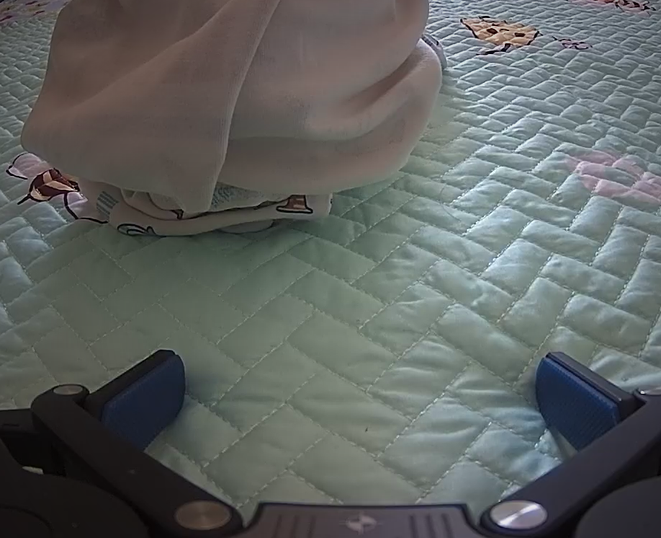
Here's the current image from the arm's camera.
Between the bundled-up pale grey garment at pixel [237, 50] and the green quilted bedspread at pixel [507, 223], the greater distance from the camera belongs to the green quilted bedspread.
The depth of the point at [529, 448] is twelve centimetres.
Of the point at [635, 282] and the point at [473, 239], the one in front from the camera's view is the point at [635, 282].
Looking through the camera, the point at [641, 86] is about thirty-two centimetres away.
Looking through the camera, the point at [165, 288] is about eighteen centimetres away.
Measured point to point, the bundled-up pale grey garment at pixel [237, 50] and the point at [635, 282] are fifteen centimetres apart.
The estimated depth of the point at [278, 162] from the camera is fifteen centimetres.
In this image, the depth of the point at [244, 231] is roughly twenty centimetres.
